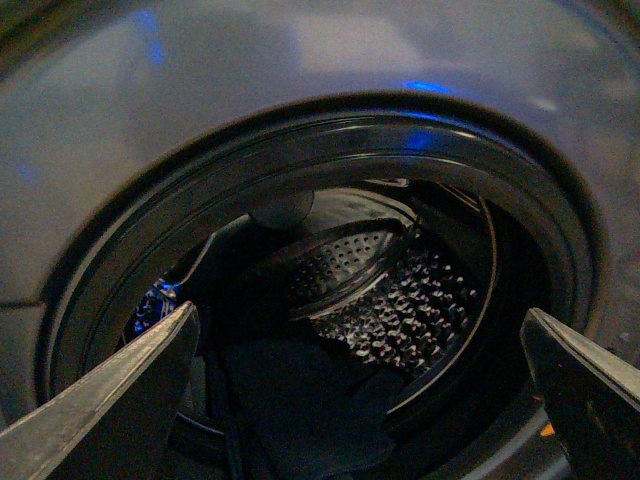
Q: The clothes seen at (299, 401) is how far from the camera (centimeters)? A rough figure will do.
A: Approximately 47 centimeters
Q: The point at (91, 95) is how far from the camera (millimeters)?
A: Approximately 157 millimeters
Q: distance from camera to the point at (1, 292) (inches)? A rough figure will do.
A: Approximately 8 inches
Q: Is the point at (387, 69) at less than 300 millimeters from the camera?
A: Yes
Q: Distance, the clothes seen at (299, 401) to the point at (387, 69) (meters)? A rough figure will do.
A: Approximately 0.40 meters
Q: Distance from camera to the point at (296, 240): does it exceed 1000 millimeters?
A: No
